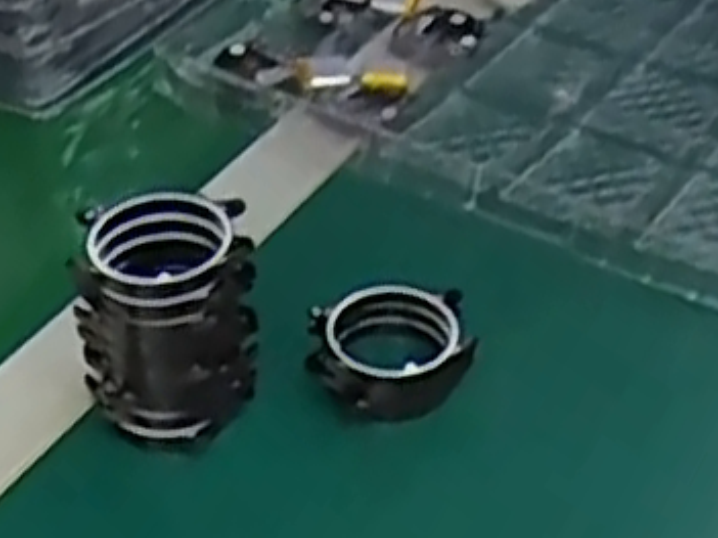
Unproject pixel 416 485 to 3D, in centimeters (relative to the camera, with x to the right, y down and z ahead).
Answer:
(2.0, 7.5, 47.2)

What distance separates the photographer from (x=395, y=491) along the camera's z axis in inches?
18.37

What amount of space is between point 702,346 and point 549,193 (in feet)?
0.315

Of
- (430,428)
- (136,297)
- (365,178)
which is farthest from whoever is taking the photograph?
(365,178)

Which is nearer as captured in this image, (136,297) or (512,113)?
(136,297)

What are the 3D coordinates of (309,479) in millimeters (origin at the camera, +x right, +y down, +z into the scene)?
(-17, 71, 460)

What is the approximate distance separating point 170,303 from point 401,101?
0.217 m

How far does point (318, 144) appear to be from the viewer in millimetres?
588

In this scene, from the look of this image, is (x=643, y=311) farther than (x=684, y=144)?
No

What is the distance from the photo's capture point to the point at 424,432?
19.00 inches

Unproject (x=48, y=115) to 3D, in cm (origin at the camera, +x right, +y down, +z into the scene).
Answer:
(-14.3, -7.0, 61.6)

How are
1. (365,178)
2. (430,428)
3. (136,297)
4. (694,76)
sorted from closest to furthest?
(136,297) < (430,428) < (365,178) < (694,76)

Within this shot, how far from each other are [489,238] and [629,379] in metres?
0.081

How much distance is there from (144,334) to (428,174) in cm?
17.2

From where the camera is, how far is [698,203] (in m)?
0.545

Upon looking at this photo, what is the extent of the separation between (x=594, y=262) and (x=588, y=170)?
61 millimetres

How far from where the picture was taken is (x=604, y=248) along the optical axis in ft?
1.693

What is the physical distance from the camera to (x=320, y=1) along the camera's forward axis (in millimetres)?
669

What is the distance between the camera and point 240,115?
1.961ft

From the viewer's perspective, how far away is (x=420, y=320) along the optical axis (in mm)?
480

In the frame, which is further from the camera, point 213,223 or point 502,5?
point 502,5

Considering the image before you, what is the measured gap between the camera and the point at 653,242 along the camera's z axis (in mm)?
512

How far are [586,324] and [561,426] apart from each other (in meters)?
0.040
